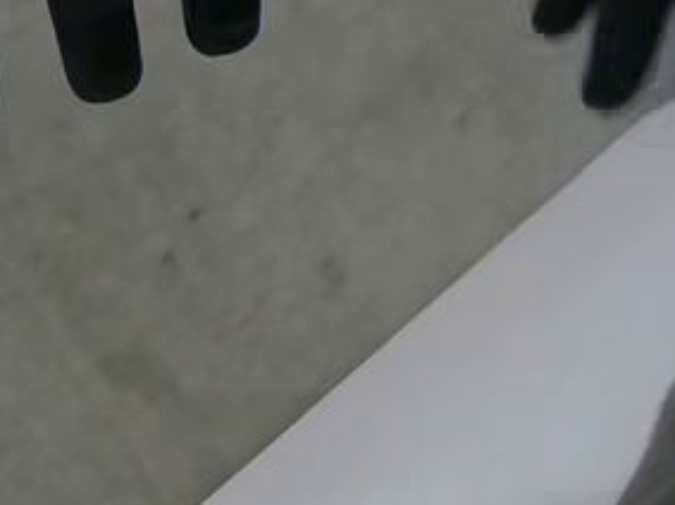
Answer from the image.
Looking at this photo, what's the depth of the surface at x=91, y=213?
=> 24.9 inches
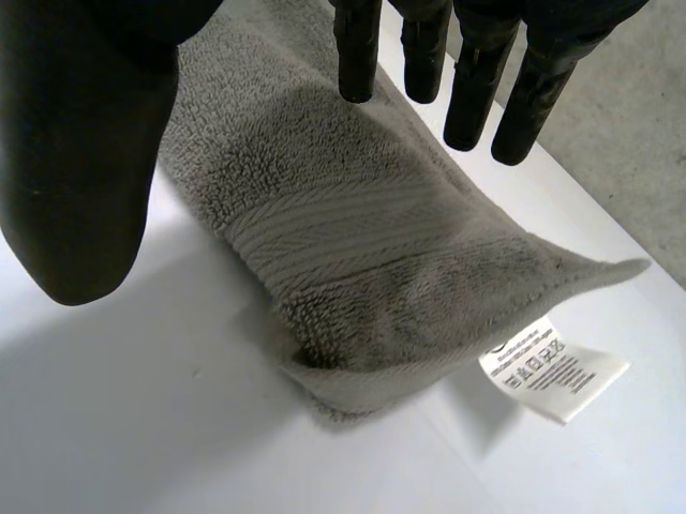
Looking at this photo, what's the depth of the surface at x=19, y=316?
=> 4.8 inches
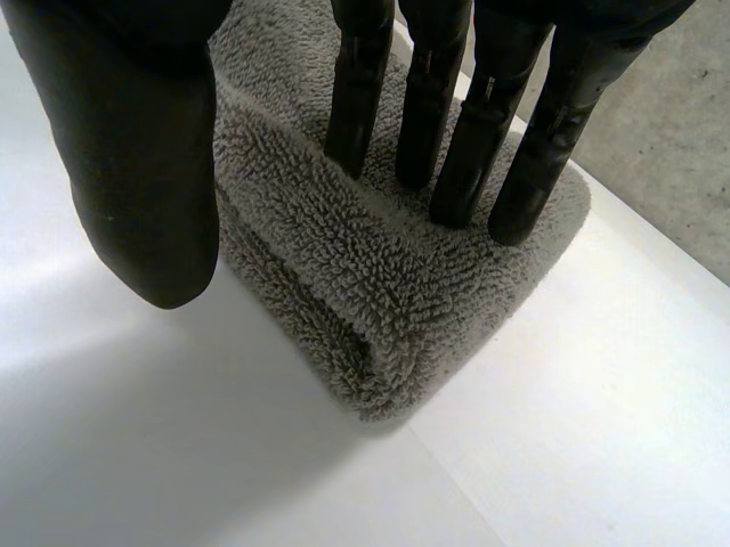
Looking at this photo, what's the depth of the surface at x=708, y=451?
=> 8.5 inches
